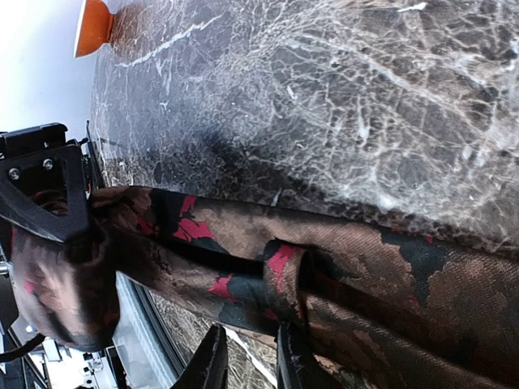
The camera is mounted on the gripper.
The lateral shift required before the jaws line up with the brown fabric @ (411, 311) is 4.1cm to the right.
